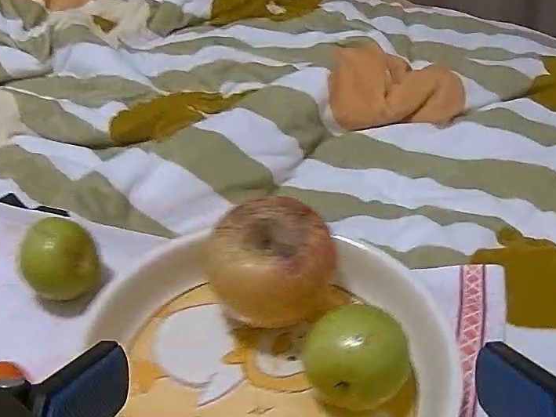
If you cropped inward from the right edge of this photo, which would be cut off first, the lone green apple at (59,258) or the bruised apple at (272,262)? the bruised apple
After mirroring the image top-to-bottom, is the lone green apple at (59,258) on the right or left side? left
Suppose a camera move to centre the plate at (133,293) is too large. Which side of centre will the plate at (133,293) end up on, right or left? right
